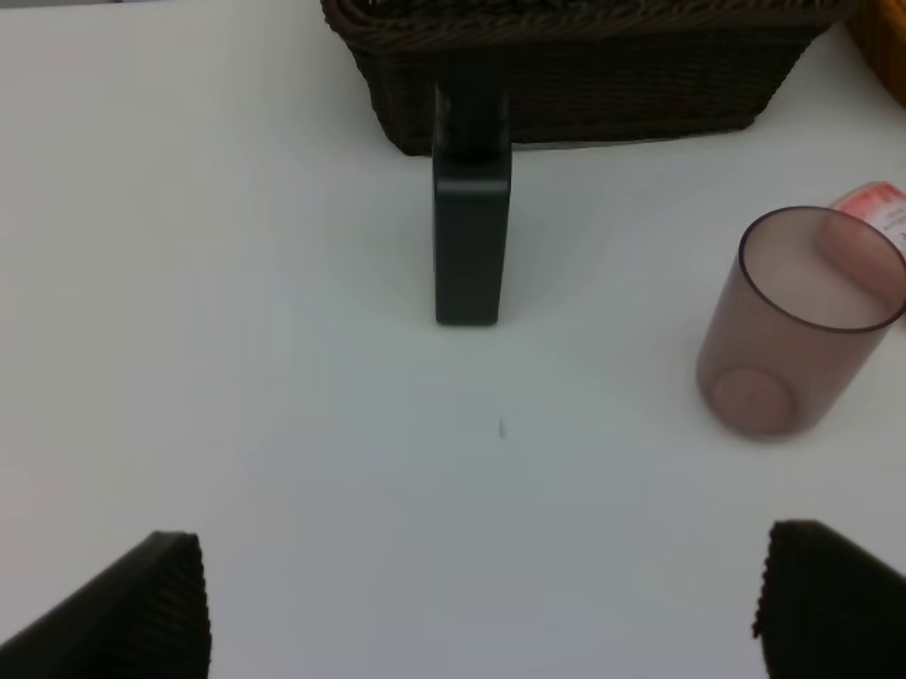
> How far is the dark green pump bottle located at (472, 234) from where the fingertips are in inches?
I estimate 10.7 inches.
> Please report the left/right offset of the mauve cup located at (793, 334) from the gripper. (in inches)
About 5.1 inches right.
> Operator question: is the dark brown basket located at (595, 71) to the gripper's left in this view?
no
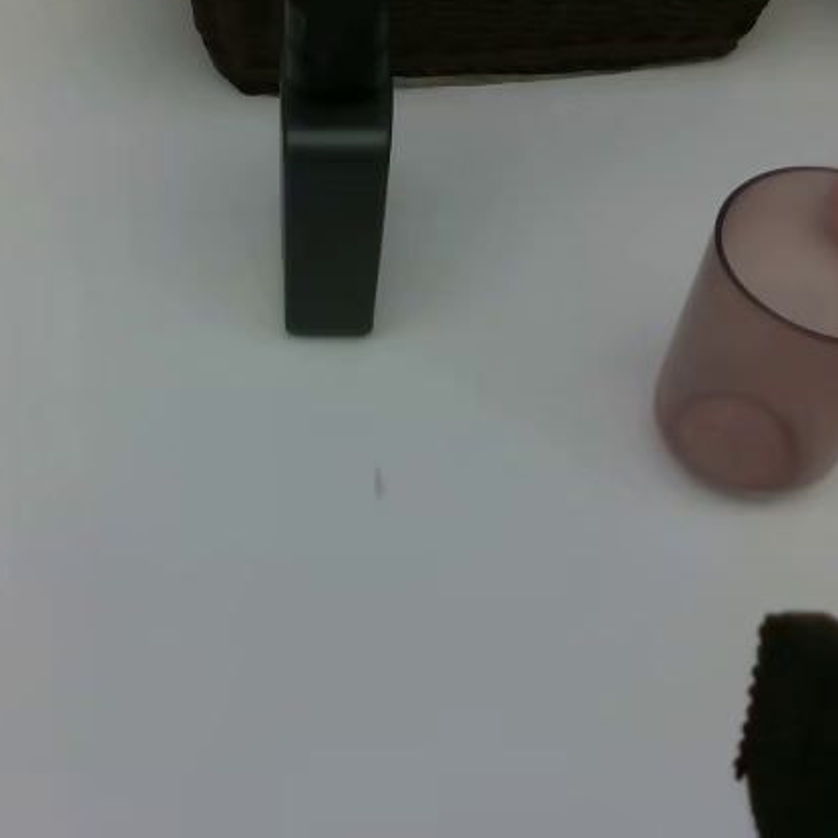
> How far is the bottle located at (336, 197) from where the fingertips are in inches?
I estimate 10.6 inches.
